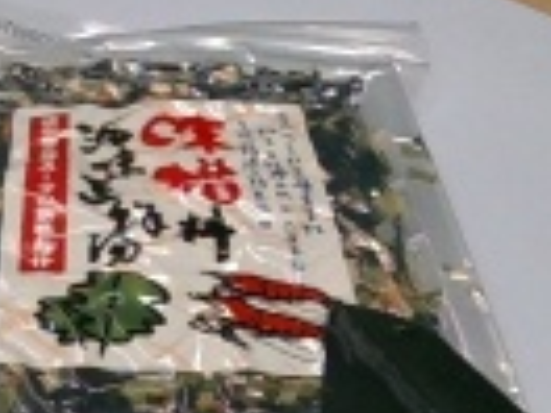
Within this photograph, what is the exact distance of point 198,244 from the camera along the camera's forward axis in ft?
0.867

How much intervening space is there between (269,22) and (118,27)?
0.063 meters

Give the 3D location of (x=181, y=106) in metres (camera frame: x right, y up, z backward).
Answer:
(-0.033, 0.034, -0.319)

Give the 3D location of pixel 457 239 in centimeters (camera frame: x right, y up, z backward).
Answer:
(5.3, -1.1, -29.1)

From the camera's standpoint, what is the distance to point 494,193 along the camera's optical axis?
13.05 inches

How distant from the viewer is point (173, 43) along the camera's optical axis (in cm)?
35.2

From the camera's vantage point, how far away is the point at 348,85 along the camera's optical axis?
0.346m

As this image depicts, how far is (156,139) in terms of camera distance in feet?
0.987

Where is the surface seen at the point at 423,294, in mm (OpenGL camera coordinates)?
(40, -25, -268)

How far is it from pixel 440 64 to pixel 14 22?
0.564 ft

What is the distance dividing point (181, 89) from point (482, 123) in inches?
4.49

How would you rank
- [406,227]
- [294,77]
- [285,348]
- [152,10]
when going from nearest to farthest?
[285,348] < [406,227] < [294,77] < [152,10]

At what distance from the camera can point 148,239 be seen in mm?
261

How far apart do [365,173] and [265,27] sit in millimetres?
92

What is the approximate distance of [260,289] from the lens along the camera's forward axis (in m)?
0.256

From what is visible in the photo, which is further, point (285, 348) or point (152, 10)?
point (152, 10)

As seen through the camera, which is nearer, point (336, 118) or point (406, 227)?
point (406, 227)

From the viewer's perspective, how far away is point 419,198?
303mm

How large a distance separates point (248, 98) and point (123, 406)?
0.469 feet

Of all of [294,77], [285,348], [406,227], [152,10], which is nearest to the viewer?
[285,348]

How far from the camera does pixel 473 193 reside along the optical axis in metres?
0.330

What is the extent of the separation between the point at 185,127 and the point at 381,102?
0.074 metres
